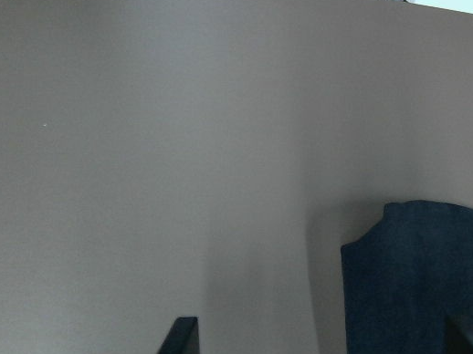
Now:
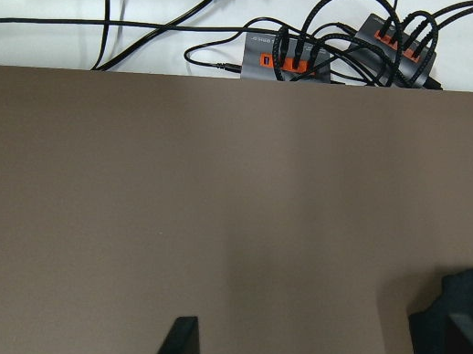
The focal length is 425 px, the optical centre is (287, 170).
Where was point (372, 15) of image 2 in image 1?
out of view
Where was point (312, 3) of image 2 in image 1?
out of view
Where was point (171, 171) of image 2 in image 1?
[69, 53]
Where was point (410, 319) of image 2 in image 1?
[341, 249]
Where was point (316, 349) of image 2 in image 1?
[220, 272]
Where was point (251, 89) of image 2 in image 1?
out of view
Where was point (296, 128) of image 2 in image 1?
[231, 23]
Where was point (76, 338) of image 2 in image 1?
out of view
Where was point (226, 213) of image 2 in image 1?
[132, 108]
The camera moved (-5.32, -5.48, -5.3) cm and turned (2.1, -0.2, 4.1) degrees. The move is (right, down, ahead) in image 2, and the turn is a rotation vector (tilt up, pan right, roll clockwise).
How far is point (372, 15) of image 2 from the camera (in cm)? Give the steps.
Match in image 1: out of view, so can't triangulate
Depth ≈ 48.9 cm
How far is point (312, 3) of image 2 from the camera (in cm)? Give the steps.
Match in image 1: out of view, so can't triangulate
Depth ≈ 49.8 cm
